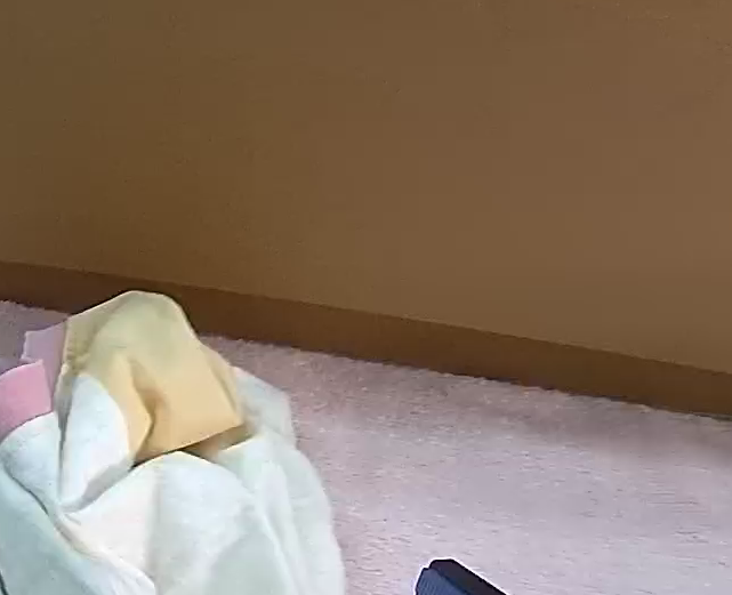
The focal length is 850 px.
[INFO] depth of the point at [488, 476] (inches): 12.5
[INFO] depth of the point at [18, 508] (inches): 7.6
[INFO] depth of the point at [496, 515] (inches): 11.9
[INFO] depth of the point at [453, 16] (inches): 9.4
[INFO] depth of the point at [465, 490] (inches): 12.2
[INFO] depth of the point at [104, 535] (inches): 7.9
